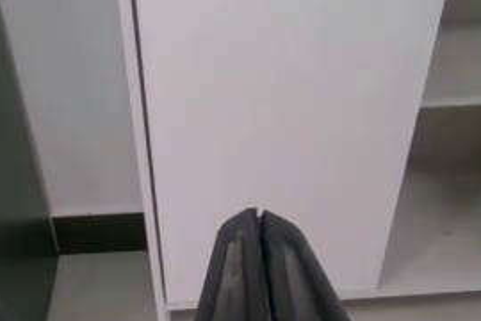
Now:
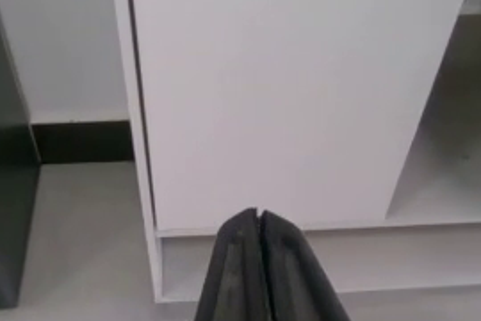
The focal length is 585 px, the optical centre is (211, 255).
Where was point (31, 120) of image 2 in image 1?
[51, 213]
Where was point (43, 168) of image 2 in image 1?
[61, 258]
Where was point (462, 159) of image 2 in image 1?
[446, 236]
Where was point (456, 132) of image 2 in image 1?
[439, 213]
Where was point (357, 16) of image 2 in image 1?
[333, 107]
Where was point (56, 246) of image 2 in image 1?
out of view
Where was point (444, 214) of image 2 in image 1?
[432, 285]
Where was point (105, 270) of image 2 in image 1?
out of view
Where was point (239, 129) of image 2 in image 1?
[238, 207]
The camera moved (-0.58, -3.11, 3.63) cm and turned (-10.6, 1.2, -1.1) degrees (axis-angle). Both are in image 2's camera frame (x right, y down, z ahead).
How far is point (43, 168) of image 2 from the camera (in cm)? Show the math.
Match in image 1: (61, 258)
Lens distortion: small
With the camera's turn undone = (61, 258) rotated by (10.6, -1.2, 1.1) degrees = (46, 145)
Parallax in y = 145 − 168 = -23 px
Pixels from centre = 145 − 255 = -110 px
Depth = (focal length × move down − pixels from centre × move ahead) / parallax = (585 × (-3.11) − (-110) × 3.63) / (-23) = (-1819.35 − (-399.3)) / (-23) = -1420.05 / (-23) = 61.7 cm
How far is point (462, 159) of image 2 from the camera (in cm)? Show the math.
Match in image 1: (446, 236)
Lens distortion: small
With the camera's turn undone = (446, 236) rotated by (10.6, -1.2, 1.1) degrees = (438, 131)
Parallax in y = 131 − 159 = -28 px
Pixels from centre = 131 − 255 = -124 px
Depth = (focal length × move down − pixels from centre × move ahead) / parallax = (585 × (-3.11) − (-124) × 3.63) / (-28) = (-1819.35 − (-450.12)) / (-28) = -1369.23 / (-28) = 48.9 cm
